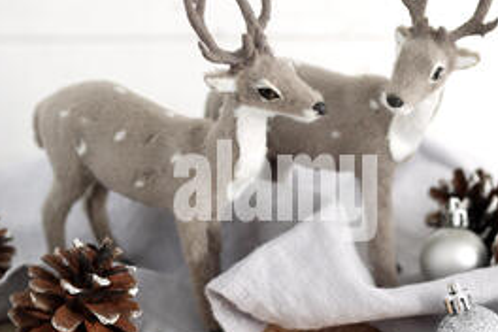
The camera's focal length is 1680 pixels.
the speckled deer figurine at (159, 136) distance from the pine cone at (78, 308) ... 8.1 centimeters
